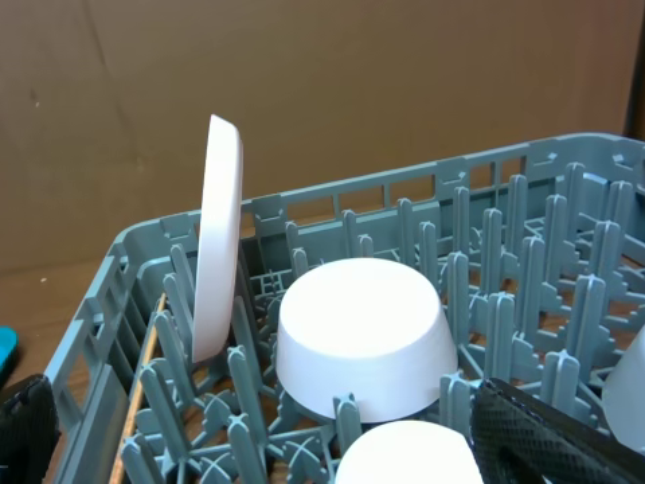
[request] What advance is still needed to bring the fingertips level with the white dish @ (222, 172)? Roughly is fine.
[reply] Approx. 18cm.
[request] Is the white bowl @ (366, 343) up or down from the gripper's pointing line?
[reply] Down.
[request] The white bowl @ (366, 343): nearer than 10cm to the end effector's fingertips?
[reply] No.
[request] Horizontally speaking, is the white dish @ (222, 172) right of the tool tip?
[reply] No.
